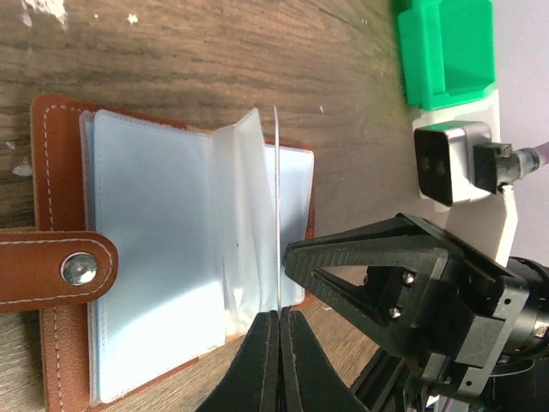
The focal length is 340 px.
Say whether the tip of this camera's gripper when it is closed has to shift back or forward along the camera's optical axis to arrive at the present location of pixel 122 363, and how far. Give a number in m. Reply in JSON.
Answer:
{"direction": "forward", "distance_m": 0.019}

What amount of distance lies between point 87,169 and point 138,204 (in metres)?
0.020

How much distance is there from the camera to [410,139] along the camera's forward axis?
0.413 meters

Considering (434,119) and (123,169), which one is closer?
(123,169)

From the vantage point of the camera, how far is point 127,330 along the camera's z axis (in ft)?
0.378

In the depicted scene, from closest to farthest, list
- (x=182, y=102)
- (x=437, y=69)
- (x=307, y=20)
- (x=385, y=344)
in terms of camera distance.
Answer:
(x=182, y=102)
(x=385, y=344)
(x=307, y=20)
(x=437, y=69)

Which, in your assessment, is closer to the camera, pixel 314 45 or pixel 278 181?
pixel 278 181

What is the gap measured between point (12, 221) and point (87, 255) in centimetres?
2.8

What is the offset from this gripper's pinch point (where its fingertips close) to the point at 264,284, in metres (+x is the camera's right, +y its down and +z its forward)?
(-0.007, 0.001, 0.065)

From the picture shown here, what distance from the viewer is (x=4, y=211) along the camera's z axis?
10.1cm

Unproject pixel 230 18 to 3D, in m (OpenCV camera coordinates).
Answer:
(-0.025, -0.101, 0.178)

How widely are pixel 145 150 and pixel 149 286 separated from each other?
0.049m

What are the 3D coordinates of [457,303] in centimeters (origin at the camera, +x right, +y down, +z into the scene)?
(8.7, 4.6, 16.1)

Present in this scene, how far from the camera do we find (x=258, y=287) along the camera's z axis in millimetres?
158

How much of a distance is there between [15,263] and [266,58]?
0.165 m

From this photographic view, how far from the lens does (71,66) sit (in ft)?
0.381

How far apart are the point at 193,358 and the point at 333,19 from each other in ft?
0.857

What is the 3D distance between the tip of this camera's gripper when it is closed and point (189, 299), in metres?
0.055

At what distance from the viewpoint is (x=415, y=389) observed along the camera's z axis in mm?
372

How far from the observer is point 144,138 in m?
0.119

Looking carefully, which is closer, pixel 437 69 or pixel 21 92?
pixel 21 92

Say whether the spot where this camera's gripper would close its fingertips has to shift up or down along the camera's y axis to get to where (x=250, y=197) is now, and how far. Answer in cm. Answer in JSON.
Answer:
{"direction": "up", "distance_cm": 4.0}

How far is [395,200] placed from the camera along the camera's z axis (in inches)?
14.41

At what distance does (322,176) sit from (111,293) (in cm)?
17.2

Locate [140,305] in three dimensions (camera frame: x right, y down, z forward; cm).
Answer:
(-4.9, 3.4, 11.9)

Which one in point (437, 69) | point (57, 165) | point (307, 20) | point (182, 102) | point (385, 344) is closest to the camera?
point (57, 165)

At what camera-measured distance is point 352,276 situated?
29.9 centimetres
